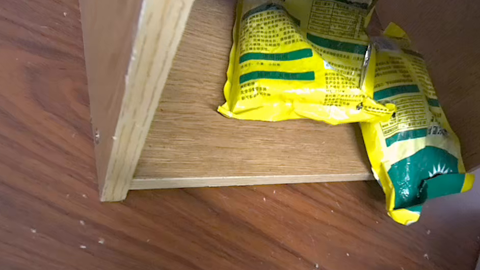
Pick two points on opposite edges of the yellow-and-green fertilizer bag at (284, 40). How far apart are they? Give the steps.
Physical size ≈ 9.4 cm
Edge pixels: (233, 32), (369, 55)
Size in the image = √((369 - 233)² + (55 - 32)²) = 138 px
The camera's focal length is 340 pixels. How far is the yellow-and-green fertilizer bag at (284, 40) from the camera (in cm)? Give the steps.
Distance from the camera = focal length · physical size / size in the image = 340 · 9.4 / 138 = 23.2 cm
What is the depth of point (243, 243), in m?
0.208
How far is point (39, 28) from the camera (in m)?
0.194
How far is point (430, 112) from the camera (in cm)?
26.5
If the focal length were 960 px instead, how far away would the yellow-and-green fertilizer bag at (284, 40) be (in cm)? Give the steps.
Distance from the camera = focal length · physical size / size in the image = 960 · 9.4 / 138 = 65.4 cm
